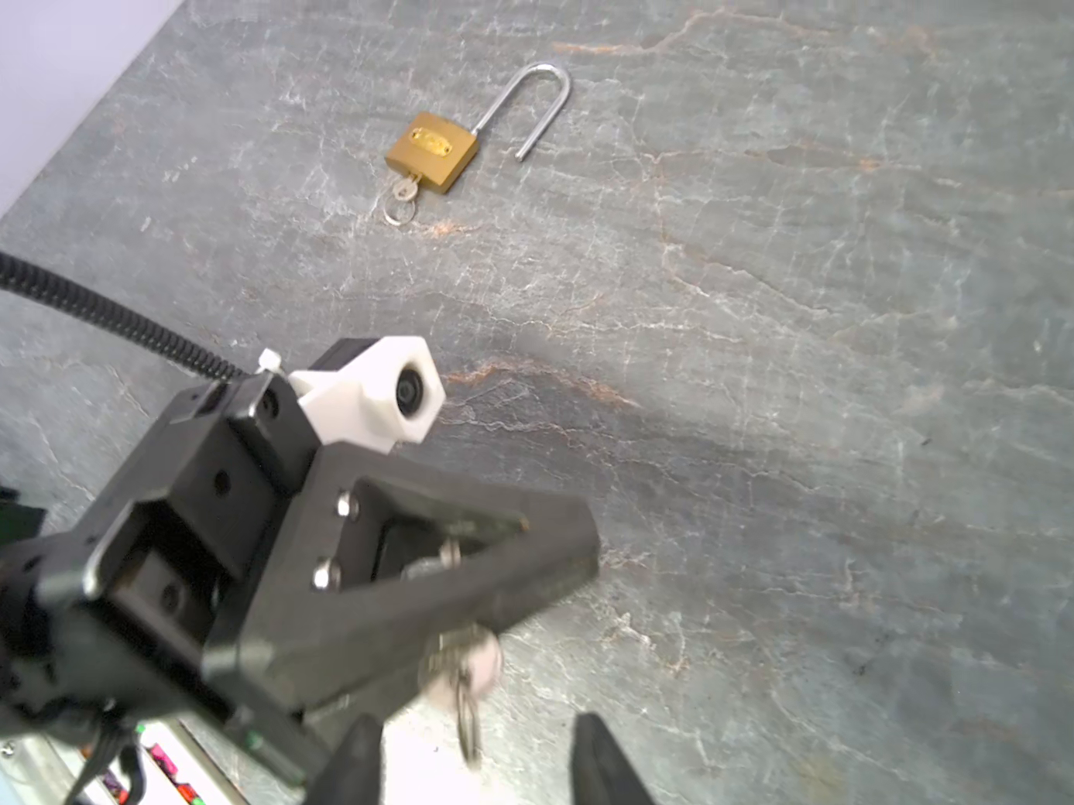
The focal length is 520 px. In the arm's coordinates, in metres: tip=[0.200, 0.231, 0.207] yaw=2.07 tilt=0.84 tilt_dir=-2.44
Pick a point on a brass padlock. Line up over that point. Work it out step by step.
Brass padlock: at (434, 149)
Going straight down, the gripper lands at: (554, 680)
Gap right in the picture ≈ -0.064 m
Gap up in the picture ≈ 0.336 m
Picture right, in the arm's axes = (cos(yaw), sin(yaw)) = (cos(2.07), sin(2.07)) = (-0.479, 0.878)
Picture up, in the arm's axes = (-sin(yaw), cos(yaw)) = (-0.878, -0.479)
Move = gap right * picture right + gap up * picture up = -0.064 * (-0.479, 0.878) + 0.336 * (-0.878, -0.479) = (-0.264, -0.217) m
Target = tip + move = (0.200, 0.231) + (-0.264, -0.217) = (-0.064, 0.014) m
Length of the move = sqrt((-0.264)^2 + (-0.217)^2) = 0.342 m
Lined up before moving (within 0.02 m)? 0.342 >= 0.02, so no
